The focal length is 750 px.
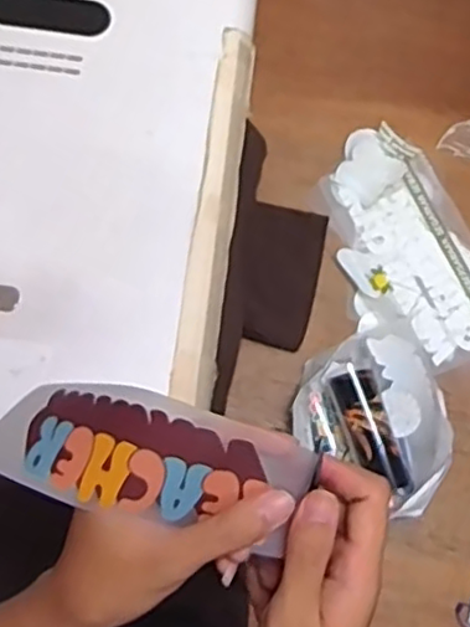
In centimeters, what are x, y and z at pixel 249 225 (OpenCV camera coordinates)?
(1.7, -9.9, 84.4)

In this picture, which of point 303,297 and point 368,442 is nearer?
point 368,442

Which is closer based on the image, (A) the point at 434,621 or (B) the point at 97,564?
(B) the point at 97,564

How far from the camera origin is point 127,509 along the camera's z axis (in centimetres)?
34.4

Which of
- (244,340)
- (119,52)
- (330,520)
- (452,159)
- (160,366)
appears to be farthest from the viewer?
(452,159)

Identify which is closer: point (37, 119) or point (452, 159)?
point (37, 119)

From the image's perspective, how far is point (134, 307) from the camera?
0.709m

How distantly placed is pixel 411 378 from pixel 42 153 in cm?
45.1

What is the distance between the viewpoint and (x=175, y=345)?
2.251 feet

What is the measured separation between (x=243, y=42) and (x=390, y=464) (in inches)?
18.54

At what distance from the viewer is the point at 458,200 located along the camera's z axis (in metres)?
0.929

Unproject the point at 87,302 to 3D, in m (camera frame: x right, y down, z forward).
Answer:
(-0.138, -0.010, 0.710)

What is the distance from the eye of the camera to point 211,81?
760 mm

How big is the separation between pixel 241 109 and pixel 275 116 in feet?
0.653

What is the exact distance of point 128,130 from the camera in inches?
29.28

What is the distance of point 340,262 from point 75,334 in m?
0.349

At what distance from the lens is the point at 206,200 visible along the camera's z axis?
0.724 m

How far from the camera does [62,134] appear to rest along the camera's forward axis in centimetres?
73.4

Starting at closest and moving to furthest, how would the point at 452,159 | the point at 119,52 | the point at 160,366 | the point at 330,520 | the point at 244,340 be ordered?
the point at 330,520 → the point at 160,366 → the point at 119,52 → the point at 244,340 → the point at 452,159

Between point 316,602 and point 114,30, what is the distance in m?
0.622

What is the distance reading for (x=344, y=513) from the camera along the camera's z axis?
1.174ft

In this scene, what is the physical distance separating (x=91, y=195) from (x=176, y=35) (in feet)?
0.628

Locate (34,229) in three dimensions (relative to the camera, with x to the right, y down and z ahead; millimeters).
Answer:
(-188, -79, 711)
